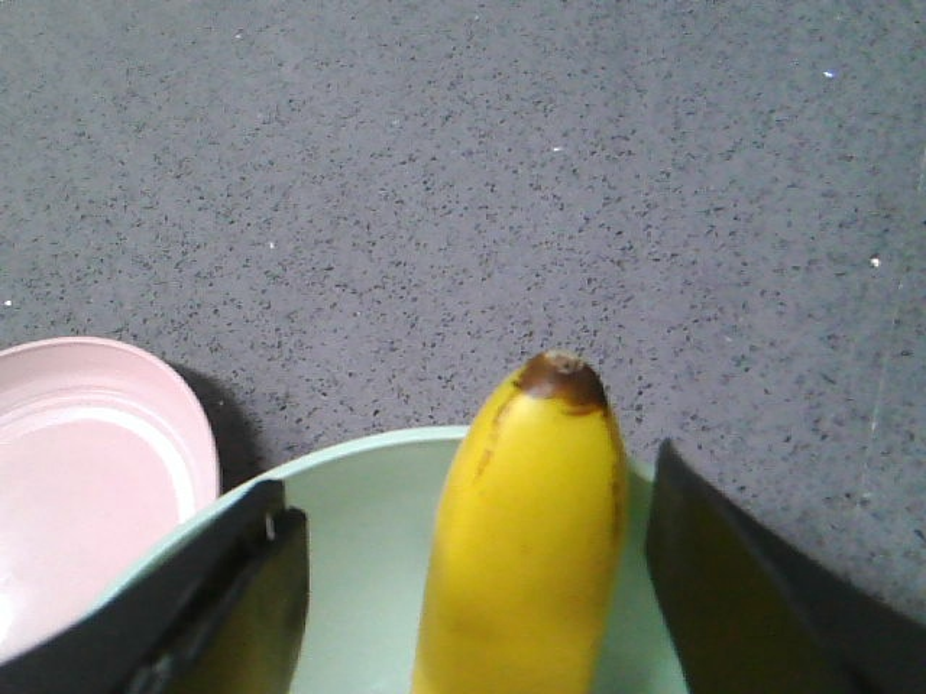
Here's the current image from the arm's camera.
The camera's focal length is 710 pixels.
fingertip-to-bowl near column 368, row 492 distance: 71 millimeters.
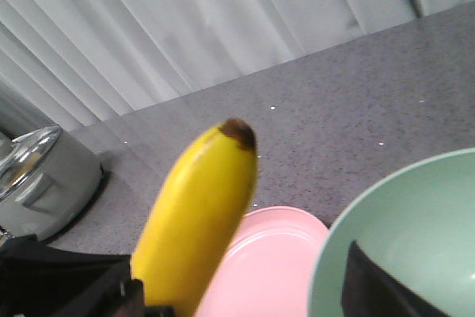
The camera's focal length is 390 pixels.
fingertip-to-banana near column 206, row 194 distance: 51 millimeters.
